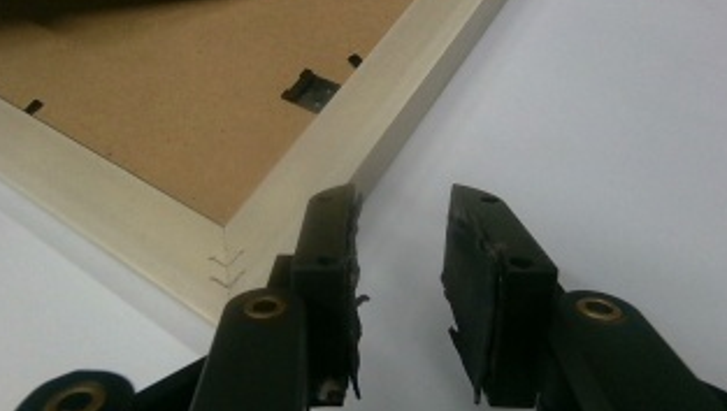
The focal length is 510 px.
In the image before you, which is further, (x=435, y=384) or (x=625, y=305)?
(x=435, y=384)

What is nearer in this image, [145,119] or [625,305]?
[625,305]

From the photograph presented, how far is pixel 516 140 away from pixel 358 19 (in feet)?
0.24

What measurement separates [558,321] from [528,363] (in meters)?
0.01

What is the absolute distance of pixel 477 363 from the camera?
8.3cm

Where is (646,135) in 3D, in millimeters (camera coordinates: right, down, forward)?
(93, -23, 167)

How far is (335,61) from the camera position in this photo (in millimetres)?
179

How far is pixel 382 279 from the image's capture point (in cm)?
15.0

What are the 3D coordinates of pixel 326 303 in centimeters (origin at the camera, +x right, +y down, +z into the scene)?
(-0.6, 1.4, 7.5)

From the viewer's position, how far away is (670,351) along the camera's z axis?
62mm

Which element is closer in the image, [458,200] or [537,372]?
[537,372]

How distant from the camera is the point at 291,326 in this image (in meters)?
0.07

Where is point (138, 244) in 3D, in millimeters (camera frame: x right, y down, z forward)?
(-65, 11, 143)

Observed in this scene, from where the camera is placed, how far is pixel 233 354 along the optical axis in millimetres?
62

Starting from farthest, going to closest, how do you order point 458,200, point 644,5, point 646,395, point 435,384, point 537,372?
point 644,5 → point 435,384 → point 458,200 → point 537,372 → point 646,395

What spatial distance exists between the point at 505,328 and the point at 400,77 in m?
0.11

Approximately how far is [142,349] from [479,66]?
0.494 feet

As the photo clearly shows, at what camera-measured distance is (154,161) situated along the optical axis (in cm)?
16.5

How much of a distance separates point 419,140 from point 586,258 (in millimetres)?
66

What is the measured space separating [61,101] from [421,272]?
14.6 centimetres

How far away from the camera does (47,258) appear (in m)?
0.16

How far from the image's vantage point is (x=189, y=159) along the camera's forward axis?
0.16 meters

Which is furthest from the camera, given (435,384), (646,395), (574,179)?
(574,179)
